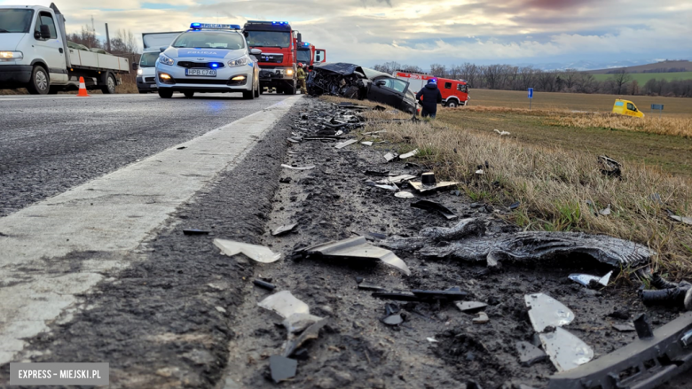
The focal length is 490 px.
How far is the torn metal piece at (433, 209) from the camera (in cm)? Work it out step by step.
Edges: (411, 202), (456, 218)
Real size ≈ 25.2 cm
Size in pixels = sqrt((456 - 411)^2 + (218 - 202)^2) = 48 px
Depth = focal length * real size / size in pixels = 490 * 25.2 / 48 = 257.2 cm
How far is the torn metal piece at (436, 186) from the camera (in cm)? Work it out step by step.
Edges: (408, 183), (458, 184)
Real size ≈ 31.4 cm
Size in pixels = sqrt((458 - 408)^2 + (184 - 183)^2) = 50 px
Depth = focal length * real size / size in pixels = 490 * 31.4 / 50 = 307.7 cm
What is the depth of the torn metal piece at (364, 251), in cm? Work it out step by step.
Edges: (305, 249), (410, 272)
Real size ≈ 38.9 cm
Size in pixels = sqrt((410 - 305)^2 + (272 - 249)^2) = 107 px
Depth = focal length * real size / size in pixels = 490 * 38.9 / 107 = 178.1 cm
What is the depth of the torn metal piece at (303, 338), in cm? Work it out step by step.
Edges: (281, 353), (326, 323)
Real size ≈ 12.7 cm
Size in pixels = sqrt((326 - 281)^2 + (353 - 323)^2) = 54 px
Depth = focal length * real size / size in pixels = 490 * 12.7 / 54 = 115.2 cm
